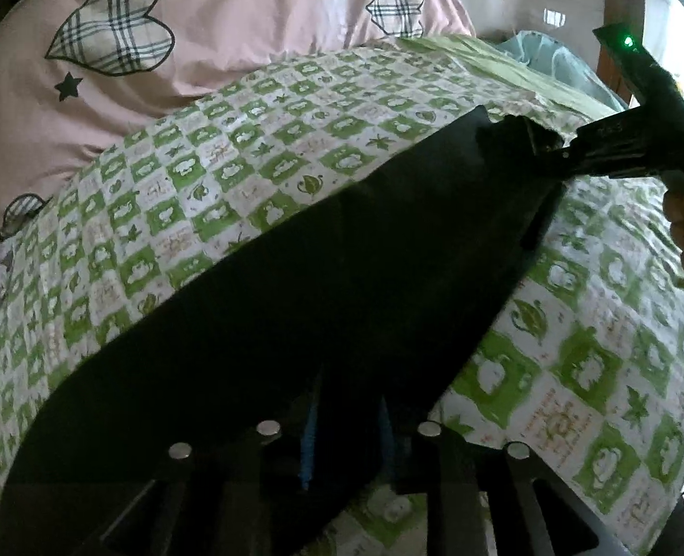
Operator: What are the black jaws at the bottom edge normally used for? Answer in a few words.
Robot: Gripping and holding things
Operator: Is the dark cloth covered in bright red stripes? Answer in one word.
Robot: No
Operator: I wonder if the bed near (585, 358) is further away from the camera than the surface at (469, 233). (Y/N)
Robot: N
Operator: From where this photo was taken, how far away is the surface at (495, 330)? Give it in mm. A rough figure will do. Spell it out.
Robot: one hundred forty-one millimetres
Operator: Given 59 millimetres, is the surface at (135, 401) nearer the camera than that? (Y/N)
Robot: N
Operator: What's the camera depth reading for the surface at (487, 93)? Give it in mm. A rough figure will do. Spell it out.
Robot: three hundred twenty-nine millimetres
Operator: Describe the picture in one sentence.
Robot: A piece of dark cloth, possibly a garment, lies on a green-and-white checked cover, with gripper jaws at the bottom edge and another black gripper-like device holding or touching the cloth's far end at the right.
